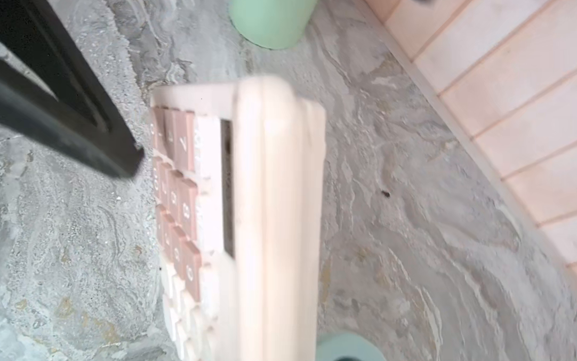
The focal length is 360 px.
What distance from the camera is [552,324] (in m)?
0.45

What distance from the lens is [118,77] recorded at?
0.39 metres

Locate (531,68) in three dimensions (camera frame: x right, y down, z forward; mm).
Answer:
(299, -128, 458)

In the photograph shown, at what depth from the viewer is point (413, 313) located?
1.302 ft

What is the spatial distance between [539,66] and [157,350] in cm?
51.9

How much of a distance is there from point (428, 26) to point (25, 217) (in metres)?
0.54

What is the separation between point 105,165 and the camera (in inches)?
3.76

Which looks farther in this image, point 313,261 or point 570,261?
point 570,261

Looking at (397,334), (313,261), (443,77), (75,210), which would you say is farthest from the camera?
(443,77)

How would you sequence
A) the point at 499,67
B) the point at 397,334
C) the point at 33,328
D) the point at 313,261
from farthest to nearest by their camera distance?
1. the point at 499,67
2. the point at 397,334
3. the point at 33,328
4. the point at 313,261

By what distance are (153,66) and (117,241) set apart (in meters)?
0.19

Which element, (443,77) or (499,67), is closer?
(499,67)

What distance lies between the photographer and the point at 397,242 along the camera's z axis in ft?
1.38

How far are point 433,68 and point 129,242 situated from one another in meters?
0.47

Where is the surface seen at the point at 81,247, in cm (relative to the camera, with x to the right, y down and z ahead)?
(-18.9, 5.7, 31.7)

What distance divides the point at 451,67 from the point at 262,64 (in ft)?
0.91

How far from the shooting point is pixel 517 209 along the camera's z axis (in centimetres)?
49.8

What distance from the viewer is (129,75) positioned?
1.280 ft

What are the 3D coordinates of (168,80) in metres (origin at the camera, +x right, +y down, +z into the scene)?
(-0.136, -0.104, 0.404)

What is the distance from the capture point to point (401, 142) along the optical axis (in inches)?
18.71

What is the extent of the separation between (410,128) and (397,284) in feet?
0.65

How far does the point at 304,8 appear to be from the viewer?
16.16 inches
